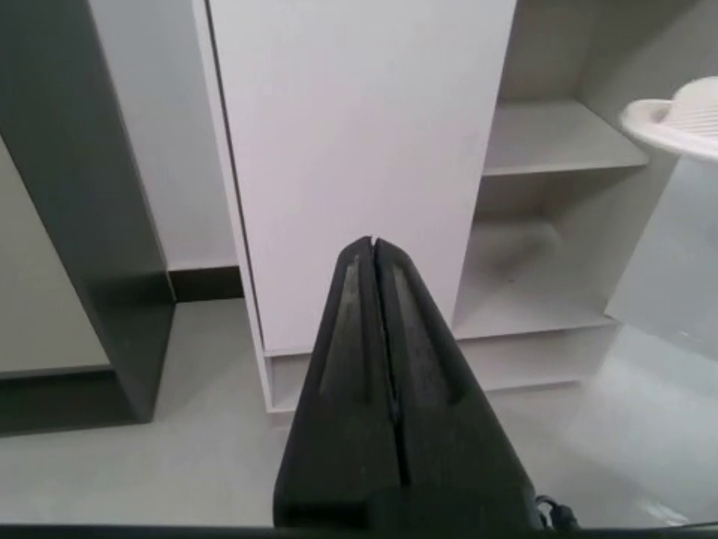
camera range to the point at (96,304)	53.3 centimetres.
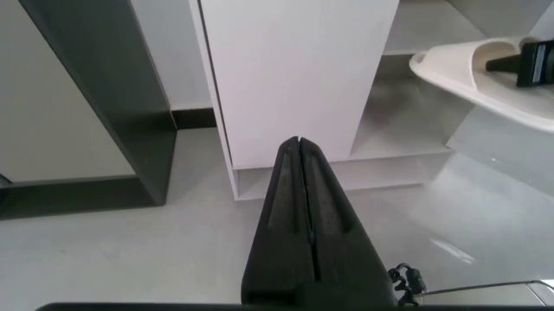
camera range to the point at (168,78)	69.4 centimetres.
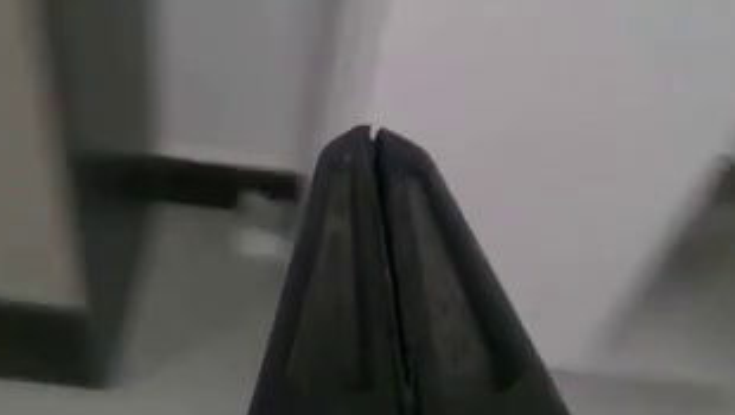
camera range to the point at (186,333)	78.9 centimetres.
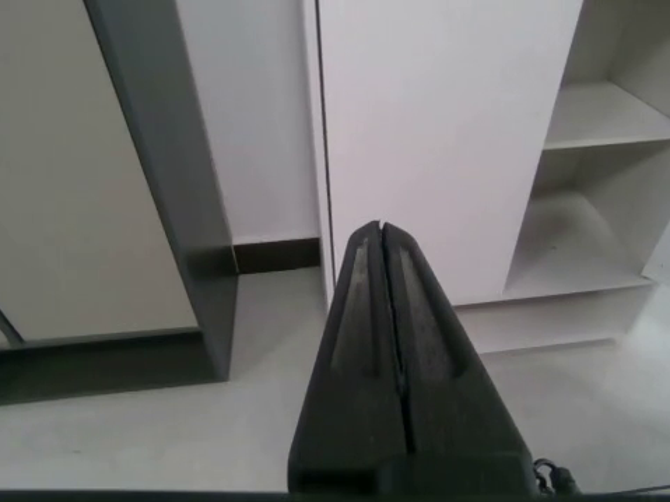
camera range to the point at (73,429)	65.6 centimetres.
